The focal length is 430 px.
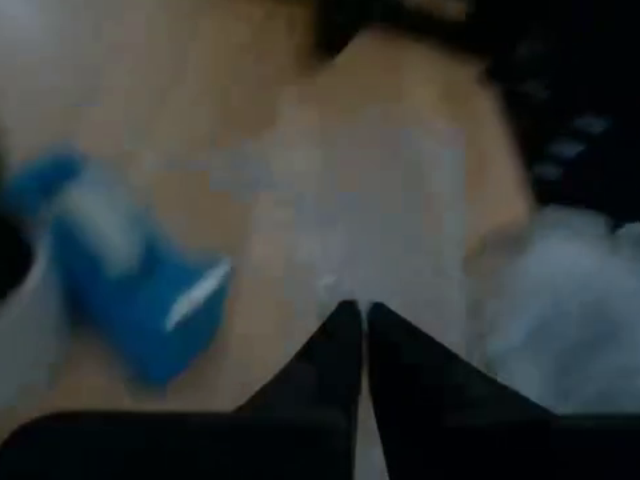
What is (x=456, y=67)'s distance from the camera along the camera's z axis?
53.9cm

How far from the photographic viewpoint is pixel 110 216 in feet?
0.656

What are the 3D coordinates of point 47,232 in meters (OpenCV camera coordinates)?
(-0.120, -0.003, 0.189)

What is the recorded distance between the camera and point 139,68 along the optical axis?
36.0 cm

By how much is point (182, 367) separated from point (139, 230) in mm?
71

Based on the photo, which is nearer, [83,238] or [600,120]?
[83,238]

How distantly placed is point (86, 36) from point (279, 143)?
7.52 inches

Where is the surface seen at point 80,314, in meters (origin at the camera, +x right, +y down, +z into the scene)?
(-0.119, 0.037, 0.213)

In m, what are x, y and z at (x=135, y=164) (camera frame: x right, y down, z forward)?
(-0.127, -0.052, 0.297)

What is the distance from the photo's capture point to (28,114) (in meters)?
0.296

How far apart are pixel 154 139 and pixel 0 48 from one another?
142 mm

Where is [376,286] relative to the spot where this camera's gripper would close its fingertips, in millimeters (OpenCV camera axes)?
(28, 11, 184)

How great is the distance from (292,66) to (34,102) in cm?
22.9

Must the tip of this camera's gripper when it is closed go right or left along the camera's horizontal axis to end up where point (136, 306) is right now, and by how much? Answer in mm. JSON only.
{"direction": "left", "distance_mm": 92}

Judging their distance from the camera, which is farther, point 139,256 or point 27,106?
point 27,106

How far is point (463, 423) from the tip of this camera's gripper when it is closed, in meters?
0.058

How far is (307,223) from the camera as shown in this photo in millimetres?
310

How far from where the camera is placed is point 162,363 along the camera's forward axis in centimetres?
19.5

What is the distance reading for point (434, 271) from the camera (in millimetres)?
317

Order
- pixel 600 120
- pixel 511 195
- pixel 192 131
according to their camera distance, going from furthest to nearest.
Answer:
pixel 600 120 → pixel 511 195 → pixel 192 131

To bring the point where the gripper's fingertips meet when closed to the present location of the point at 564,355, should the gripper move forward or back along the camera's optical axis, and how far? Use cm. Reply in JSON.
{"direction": "forward", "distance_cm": 8.6}

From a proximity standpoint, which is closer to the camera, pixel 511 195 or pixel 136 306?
pixel 136 306

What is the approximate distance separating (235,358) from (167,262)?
2.55 inches

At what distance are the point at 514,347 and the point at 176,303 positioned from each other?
154mm

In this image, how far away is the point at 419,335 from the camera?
0.084 m

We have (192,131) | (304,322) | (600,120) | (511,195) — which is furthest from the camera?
(600,120)

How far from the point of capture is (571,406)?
0.183 metres
